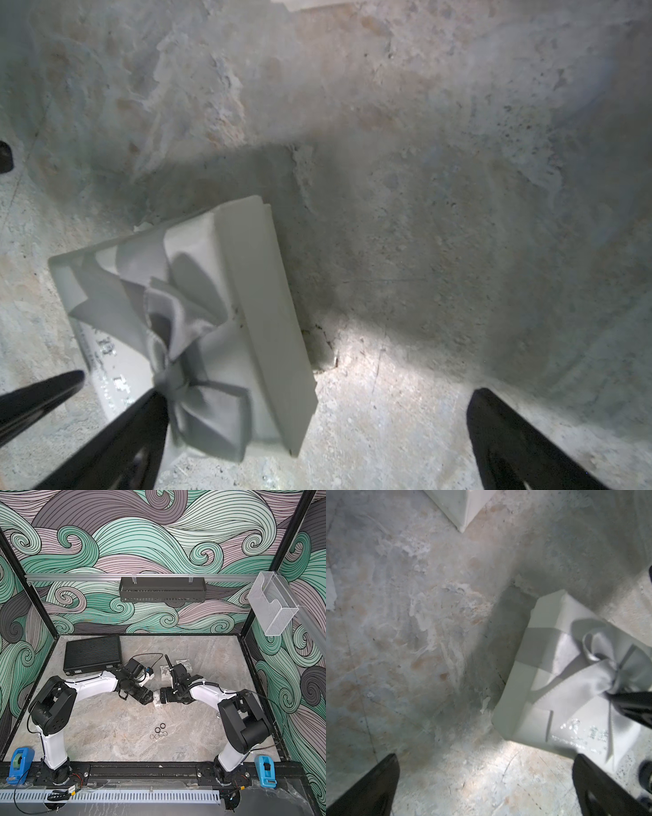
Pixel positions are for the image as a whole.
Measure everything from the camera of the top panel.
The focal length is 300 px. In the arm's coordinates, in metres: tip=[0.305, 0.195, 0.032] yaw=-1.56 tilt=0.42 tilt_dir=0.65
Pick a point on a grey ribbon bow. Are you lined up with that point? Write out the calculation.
Grey ribbon bow: at (180, 341)
Going straight down, the gripper lands at: (333, 358)
Error right in the picture ~ -0.035 m
Error up in the picture ~ 0.023 m
Picture right, in the arm's axes = (cos(yaw), sin(yaw)) = (cos(-1.56), sin(-1.56)) = (0.011, -1.000)
Picture up, in the arm's axes = (-sin(yaw), cos(yaw)) = (1.000, 0.011)
Move = error right * picture right + error up * picture up = -0.035 * (0.011, -1.000) + 0.023 * (1.000, 0.011) = (0.023, 0.035) m
Target = tip + move = (0.305, 0.195) + (0.023, 0.035) = (0.328, 0.230) m
Distance to move = sqrt(0.023**2 + 0.035**2) = 0.042 m
Lined up (within 0.02 m)? 0.042 >= 0.02, so no
